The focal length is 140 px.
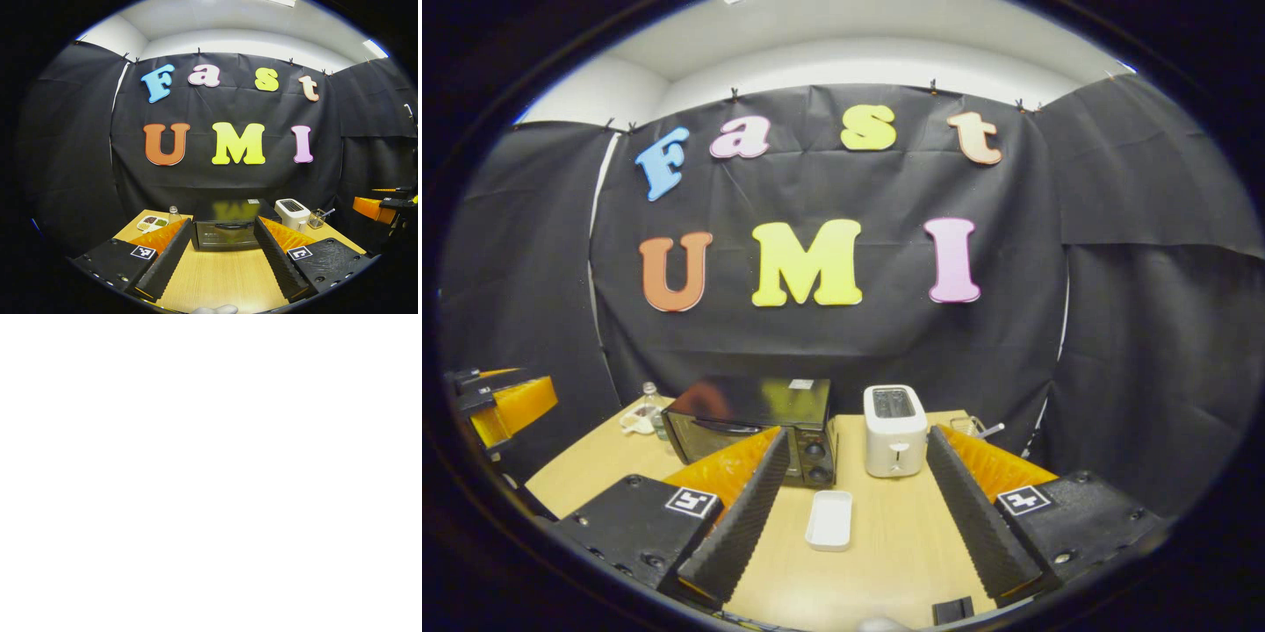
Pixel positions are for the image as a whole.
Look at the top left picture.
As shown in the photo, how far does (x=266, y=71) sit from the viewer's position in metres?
0.804

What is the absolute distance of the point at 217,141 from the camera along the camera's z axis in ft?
2.783

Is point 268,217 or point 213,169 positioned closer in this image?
point 268,217

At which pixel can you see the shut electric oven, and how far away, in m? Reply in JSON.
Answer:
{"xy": [228, 229], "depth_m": 0.394}

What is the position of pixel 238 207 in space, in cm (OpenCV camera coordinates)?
(11.7, 23.1, 51.8)

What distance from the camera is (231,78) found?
823 mm

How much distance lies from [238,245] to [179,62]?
1308 millimetres

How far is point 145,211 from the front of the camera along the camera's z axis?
0.777 metres

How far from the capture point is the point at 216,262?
370 mm

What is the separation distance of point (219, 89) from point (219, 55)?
0.369m

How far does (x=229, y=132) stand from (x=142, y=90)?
72.6cm

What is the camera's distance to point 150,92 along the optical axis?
83.0 cm

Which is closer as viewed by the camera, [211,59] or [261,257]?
[261,257]

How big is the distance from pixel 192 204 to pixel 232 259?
1.637 ft

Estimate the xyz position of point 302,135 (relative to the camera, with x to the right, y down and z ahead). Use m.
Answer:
(0.632, -0.179, 0.789)

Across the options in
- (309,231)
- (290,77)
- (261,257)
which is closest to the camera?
(261,257)

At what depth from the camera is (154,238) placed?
3.62 inches

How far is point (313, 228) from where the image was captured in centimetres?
46.2
